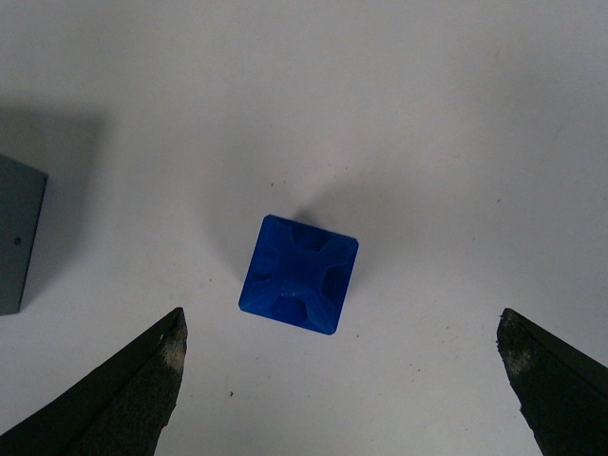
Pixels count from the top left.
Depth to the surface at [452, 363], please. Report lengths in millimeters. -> around 223 mm
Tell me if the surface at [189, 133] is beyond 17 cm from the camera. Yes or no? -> yes
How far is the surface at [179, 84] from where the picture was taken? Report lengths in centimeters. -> around 23.9 cm
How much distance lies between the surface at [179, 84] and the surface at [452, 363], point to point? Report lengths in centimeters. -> around 24.0 cm
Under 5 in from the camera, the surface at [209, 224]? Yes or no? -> no
